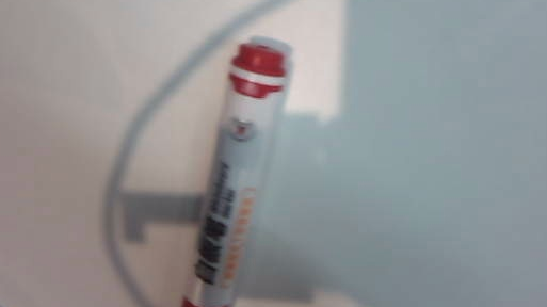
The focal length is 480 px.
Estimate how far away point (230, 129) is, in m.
0.140
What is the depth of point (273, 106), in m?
0.141
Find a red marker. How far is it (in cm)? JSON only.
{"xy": [256, 82], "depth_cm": 13.4}
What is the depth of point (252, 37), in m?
0.139
